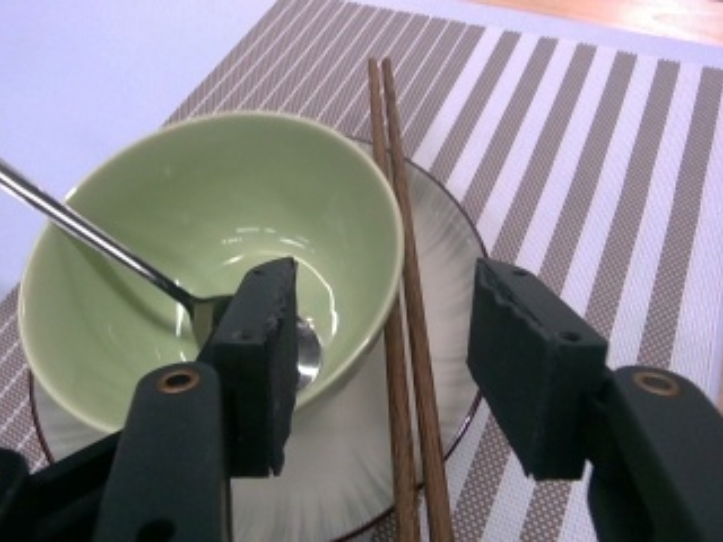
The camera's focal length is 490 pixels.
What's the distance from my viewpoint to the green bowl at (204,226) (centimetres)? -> 20.9 cm
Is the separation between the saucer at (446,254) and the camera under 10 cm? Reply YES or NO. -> NO
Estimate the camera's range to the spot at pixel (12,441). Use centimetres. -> 19.8 cm
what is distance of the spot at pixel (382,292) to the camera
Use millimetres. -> 146 mm
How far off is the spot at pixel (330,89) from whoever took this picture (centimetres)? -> 29.8 cm
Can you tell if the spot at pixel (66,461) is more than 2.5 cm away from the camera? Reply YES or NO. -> YES
